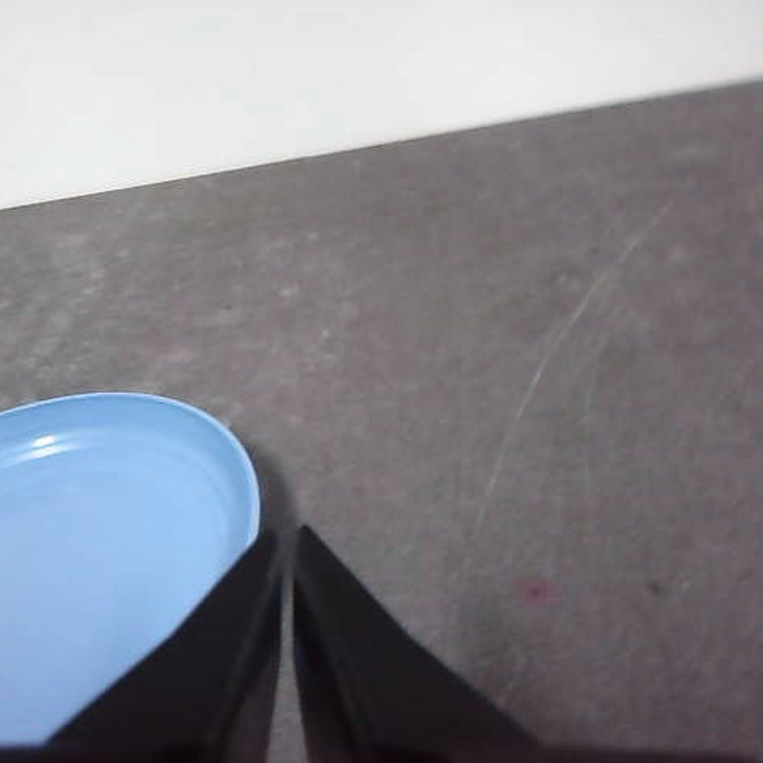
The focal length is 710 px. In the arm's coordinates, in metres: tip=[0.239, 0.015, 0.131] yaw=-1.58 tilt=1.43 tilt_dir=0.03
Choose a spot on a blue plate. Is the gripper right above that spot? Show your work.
Blue plate: at (18, 574)
Going straight down, the gripper lands: below the picture
Gap right in the picture ≈ -0.137 m
Gap up in the picture ≈ 0.122 m
Picture right, in the arm's axes = (cos(yaw), sin(yaw)) = (cos(-1.58), sin(-1.58)) = (-0.009, -1.000)
Picture up, in the arm's axes = (-sin(yaw), cos(yaw)) = (1.000, -0.009)
Move = gap right × picture right + gap up × picture up = -0.137 × (-0.009, -1.000) + 0.122 × (1.000, -0.009) = (0.123, 0.136) m
Goal = tip + move = (0.239, 0.015) + (0.123, 0.136) = (0.362, 0.151) m
Distance to move = √(0.123² + 0.136²) = 0.183 m
Lined up (within 0.02 m)? 0.183 ≥ 0.02, so no
